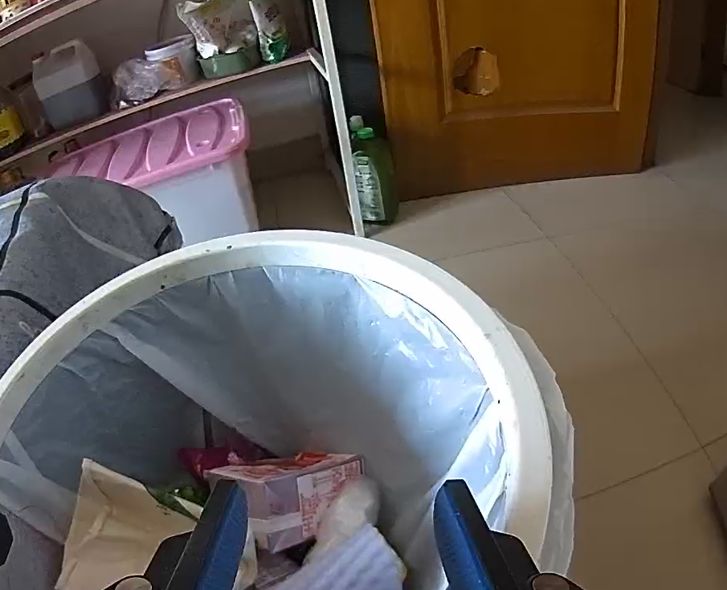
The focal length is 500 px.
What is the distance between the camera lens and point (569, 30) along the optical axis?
100.8 cm

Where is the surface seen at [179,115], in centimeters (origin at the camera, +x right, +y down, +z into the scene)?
(-43.6, -45.3, 109.7)

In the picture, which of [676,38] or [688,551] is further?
[676,38]

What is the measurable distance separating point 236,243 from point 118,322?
0.075m

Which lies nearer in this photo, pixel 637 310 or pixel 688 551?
pixel 688 551

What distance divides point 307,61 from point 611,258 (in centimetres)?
88.6

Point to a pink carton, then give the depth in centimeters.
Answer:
(292,490), 21.9 centimeters

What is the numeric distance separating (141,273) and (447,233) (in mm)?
945

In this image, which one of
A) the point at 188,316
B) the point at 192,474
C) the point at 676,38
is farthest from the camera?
the point at 676,38

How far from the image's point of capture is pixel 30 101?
3.228 feet

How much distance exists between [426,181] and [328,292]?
1.025 meters

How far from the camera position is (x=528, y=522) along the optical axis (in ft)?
0.391

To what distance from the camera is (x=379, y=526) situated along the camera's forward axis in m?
0.237

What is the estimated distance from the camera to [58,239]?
347mm

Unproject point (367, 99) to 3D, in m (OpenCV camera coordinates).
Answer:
(0.014, -0.472, 1.123)

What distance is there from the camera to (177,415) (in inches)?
10.83

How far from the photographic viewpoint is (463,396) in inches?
7.43

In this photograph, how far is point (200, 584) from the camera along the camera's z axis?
71 millimetres
